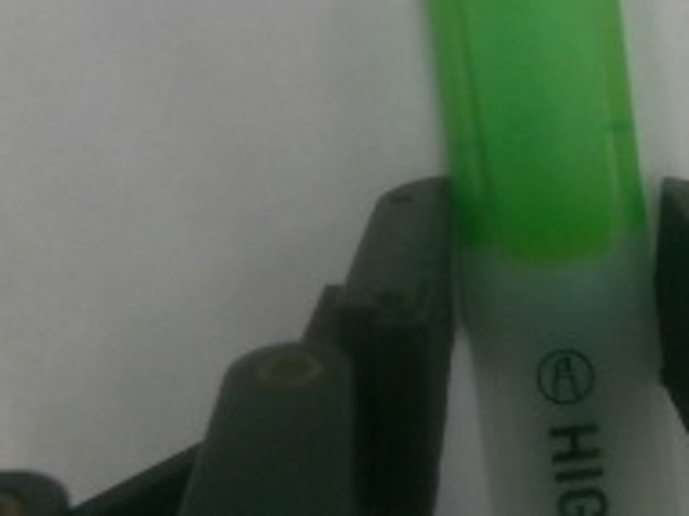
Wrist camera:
**Question:** what depth is the highlighter at 553,297 at
**Answer:** Looks like 0.081 m.

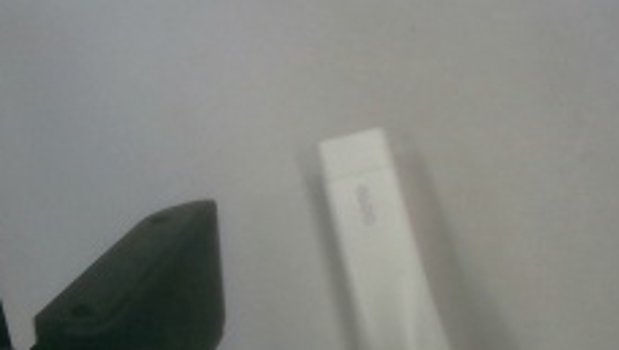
**Question:** what depth is point 541,6 at
**Answer:** Looks like 0.182 m.

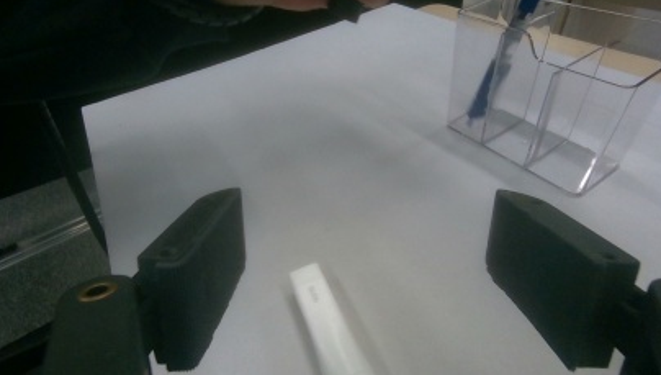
**Question:** what depth is the organizer at 576,112 at
**Answer:** Looks like 0.219 m.

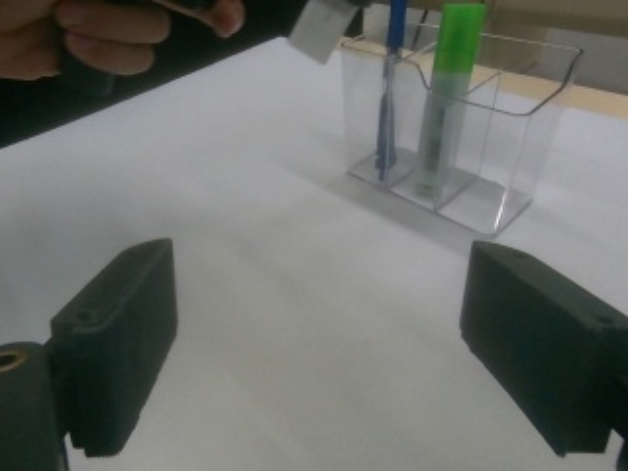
**Question:** what depth is the organizer at 542,118 at
**Answer:** Looks like 0.240 m.

